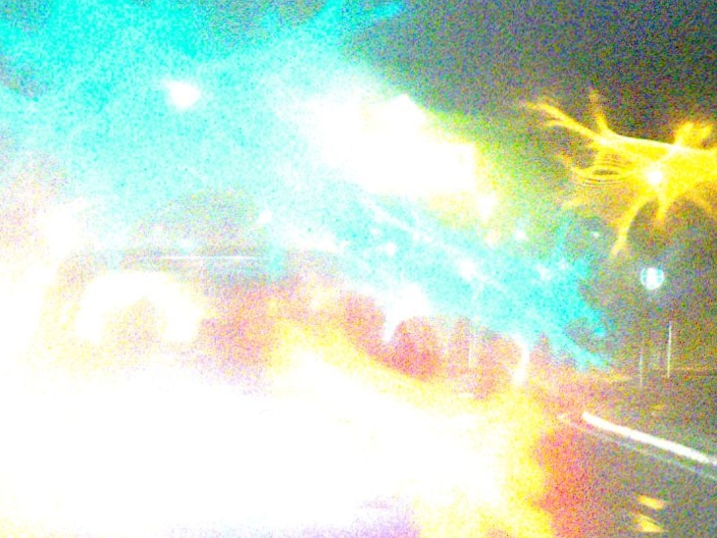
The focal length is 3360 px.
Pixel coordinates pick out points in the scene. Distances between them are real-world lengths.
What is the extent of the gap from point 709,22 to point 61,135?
5073cm

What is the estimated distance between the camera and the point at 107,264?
12618 millimetres

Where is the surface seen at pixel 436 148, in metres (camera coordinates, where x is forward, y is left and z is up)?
(62.97, -1.47, 2.24)

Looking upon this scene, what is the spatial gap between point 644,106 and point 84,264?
5067 cm

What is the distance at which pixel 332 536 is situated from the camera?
1263 centimetres

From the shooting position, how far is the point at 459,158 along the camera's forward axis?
207 ft

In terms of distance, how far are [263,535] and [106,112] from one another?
1.68 m

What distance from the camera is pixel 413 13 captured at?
2475 inches

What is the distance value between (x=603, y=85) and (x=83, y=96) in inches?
1991

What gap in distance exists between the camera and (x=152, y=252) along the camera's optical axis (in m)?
12.6

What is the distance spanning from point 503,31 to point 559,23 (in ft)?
3.49

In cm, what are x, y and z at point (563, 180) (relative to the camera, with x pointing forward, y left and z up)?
(6285, -382, 164)

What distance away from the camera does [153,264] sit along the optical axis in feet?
41.7

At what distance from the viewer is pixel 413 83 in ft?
207

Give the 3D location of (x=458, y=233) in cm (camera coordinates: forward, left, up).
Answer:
(6297, -186, 66)

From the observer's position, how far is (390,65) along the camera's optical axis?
206 ft

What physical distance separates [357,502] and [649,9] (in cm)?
5055

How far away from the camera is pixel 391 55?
2475 inches
